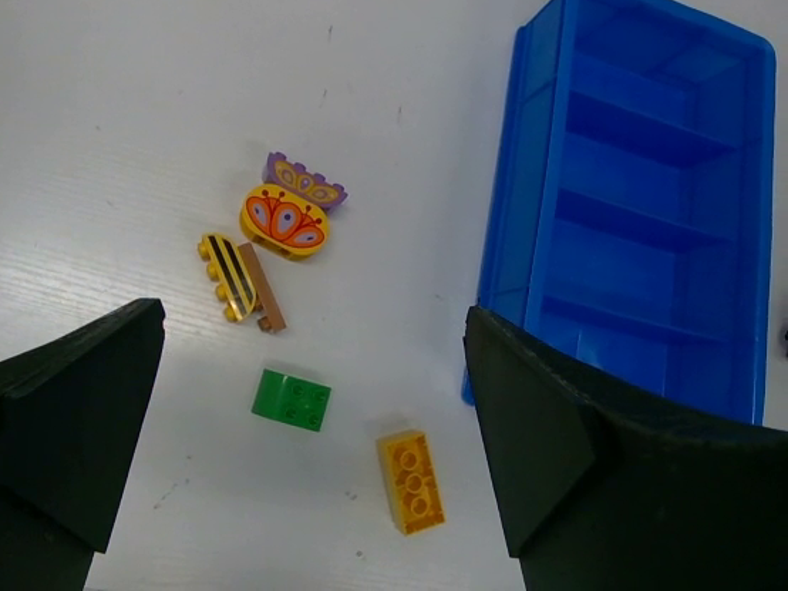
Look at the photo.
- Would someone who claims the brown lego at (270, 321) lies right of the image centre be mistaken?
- yes
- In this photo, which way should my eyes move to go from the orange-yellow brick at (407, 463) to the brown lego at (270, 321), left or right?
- left
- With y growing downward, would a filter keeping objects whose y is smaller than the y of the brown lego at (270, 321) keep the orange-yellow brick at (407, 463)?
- no
